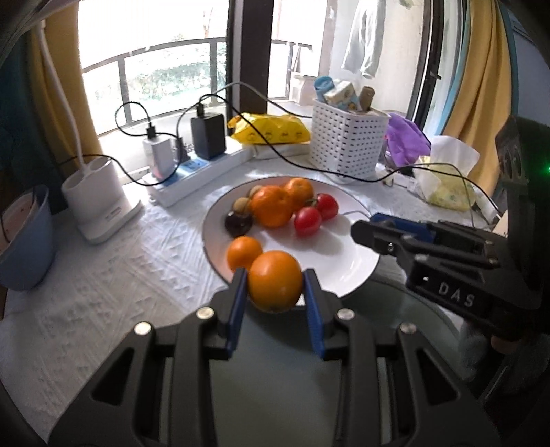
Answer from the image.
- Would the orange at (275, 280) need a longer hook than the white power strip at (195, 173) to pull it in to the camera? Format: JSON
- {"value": "no"}
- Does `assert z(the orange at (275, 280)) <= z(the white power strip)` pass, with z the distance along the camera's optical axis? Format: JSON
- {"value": "yes"}
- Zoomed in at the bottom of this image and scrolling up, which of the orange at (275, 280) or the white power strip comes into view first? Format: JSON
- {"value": "the orange"}
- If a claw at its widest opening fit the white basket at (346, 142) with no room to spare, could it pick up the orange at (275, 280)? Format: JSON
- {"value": "yes"}
